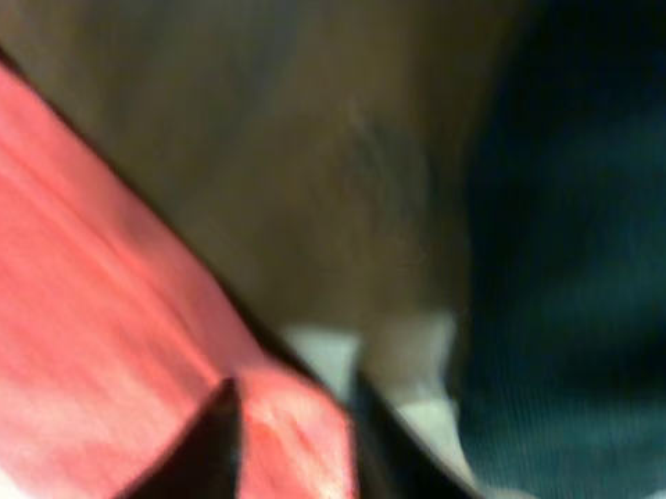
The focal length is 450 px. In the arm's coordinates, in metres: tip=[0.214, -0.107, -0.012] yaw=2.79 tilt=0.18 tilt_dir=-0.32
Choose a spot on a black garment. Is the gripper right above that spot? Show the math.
Black garment: pixel (600, 409)
Going straight down, the gripper lands at: (293, 406)
Offset right in the image ≈ 0.056 m
Offset up in the image ≈ 0.013 m
Image right, in the arm's axes = (cos(yaw), sin(yaw)) = (cos(2.79), sin(2.79)) = (-0.939, 0.344)
Image up, in the arm's axes = (-sin(yaw), cos(yaw)) = (-0.344, -0.939)
Move = offset right × image right + offset up × image up = 0.056 × (-0.939, 0.344) + 0.013 × (-0.344, -0.939) = (-0.057, 0.007) m
New position = tip + move = (0.214, -0.107) + (-0.057, 0.007) = (0.157, -0.100) m
Length of the move = √((-0.057)² + 0.007²) = 0.057 m
Lined up (within 0.02 m)? 0.057 ≥ 0.02, so no
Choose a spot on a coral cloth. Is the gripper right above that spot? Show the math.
Coral cloth: pixel (52, 338)
Going straight down, the gripper lands at: (293, 406)
Offset right in the image ≈ -0.059 m
Offset up in the image ≈ 0.007 m
Image right, in the arm's axes = (cos(yaw), sin(yaw)) = (cos(2.79), sin(2.79)) = (-0.939, 0.344)
Image up, in the arm's axes = (-sin(yaw), cos(yaw)) = (-0.344, -0.939)
Move = offset right × image right + offset up × image up = -0.059 × (-0.939, 0.344) + 0.007 × (-0.344, -0.939) = (0.053, -0.027) m
New position = tip + move = (0.214, -0.107) + (0.053, -0.027) = (0.267, -0.134) m
Length of the move = √(0.053² + (-0.027)²) = 0.059 m
Lined up (within 0.02 m)? 0.059 ≥ 0.02, so no
